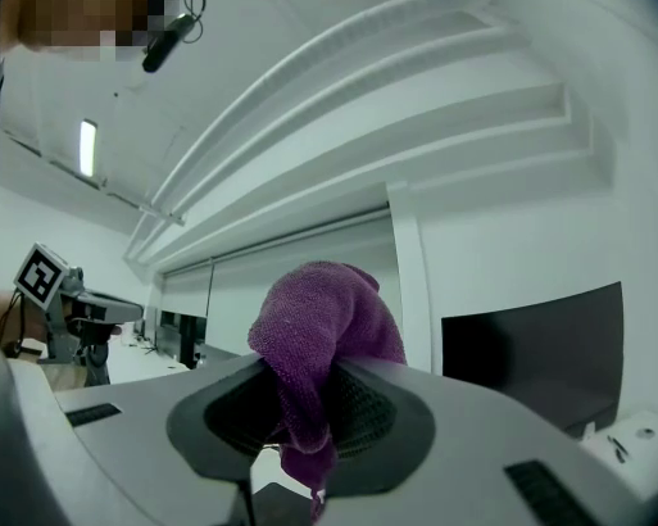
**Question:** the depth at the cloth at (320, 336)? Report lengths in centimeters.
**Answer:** 8.7cm

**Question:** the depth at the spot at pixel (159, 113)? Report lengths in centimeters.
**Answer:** 134.2cm

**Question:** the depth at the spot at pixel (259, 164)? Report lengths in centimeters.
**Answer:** 121.2cm

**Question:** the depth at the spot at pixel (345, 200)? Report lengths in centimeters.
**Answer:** 96.8cm

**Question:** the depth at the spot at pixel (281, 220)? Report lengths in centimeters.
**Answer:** 114.2cm

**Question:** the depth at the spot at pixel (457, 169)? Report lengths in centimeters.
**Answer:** 68.6cm

